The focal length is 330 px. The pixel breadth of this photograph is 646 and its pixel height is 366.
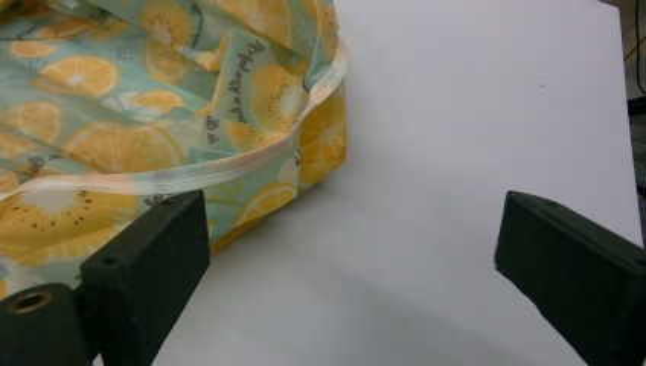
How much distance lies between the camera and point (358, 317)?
0.142m

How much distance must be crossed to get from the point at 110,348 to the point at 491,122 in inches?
8.84

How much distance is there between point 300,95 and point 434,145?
88 mm

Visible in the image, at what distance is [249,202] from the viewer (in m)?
0.121

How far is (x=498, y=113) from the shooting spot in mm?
219

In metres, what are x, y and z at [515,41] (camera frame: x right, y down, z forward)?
(0.159, -0.116, 0.271)

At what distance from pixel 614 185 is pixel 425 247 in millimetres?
127

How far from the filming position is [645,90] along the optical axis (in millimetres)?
1269

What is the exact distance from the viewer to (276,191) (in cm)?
12.9

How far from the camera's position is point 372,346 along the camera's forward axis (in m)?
0.136

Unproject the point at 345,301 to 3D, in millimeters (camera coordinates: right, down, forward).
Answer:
(10, 52, 146)

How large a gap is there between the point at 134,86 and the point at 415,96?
0.184 metres

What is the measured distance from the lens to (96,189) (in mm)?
105

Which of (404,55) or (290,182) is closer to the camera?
(290,182)

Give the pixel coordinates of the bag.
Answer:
(151,115)

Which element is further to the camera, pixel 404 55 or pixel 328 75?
pixel 404 55

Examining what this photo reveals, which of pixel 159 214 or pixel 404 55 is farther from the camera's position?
pixel 404 55

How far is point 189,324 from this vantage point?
137mm
